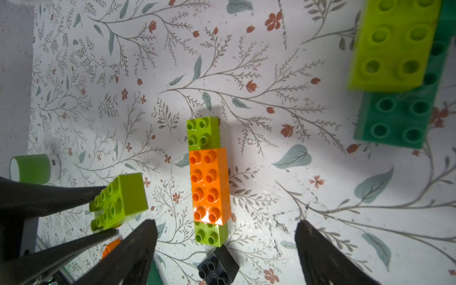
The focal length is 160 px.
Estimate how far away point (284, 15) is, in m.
0.153
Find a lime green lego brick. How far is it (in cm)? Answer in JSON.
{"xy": [121, 201], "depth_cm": 12.2}
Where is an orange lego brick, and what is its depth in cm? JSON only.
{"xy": [208, 161], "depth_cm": 14.4}
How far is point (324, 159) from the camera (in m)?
0.141
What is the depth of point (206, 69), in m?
0.191
